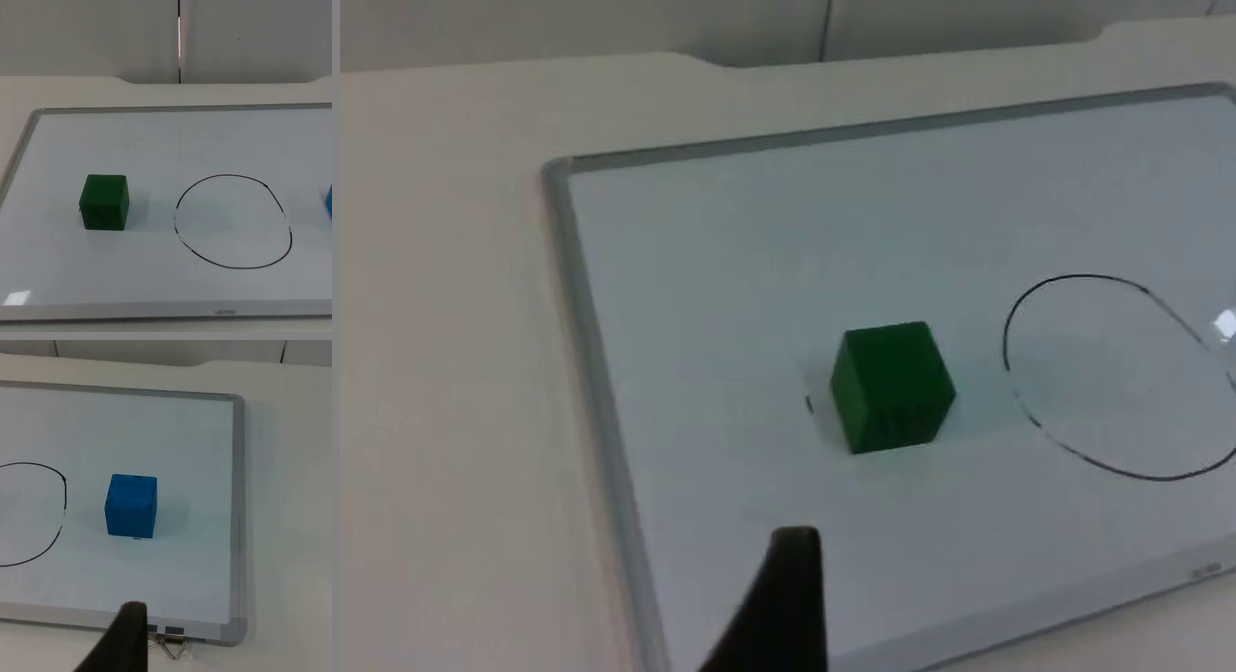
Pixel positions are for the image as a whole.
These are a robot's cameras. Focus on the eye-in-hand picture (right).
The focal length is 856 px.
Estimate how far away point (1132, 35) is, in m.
0.799
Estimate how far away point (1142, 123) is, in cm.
69.8
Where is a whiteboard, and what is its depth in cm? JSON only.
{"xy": [706, 252], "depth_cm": 55.4}
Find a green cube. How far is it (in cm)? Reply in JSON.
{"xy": [894, 389], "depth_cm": 43.6}
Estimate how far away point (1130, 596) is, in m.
0.443
